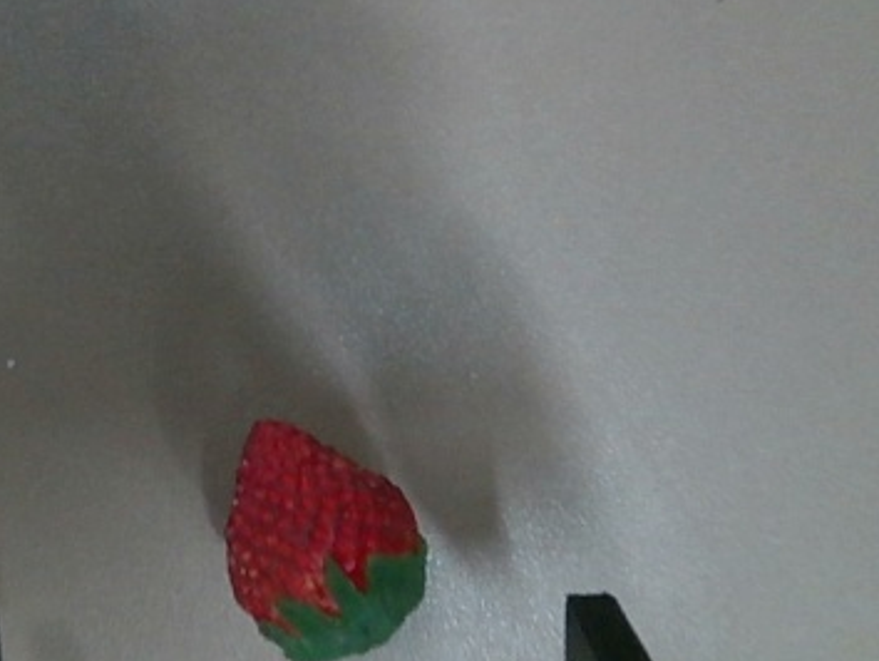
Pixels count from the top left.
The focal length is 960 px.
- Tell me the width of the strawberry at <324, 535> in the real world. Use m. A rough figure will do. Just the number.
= 0.03
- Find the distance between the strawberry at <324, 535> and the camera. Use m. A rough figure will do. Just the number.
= 0.14
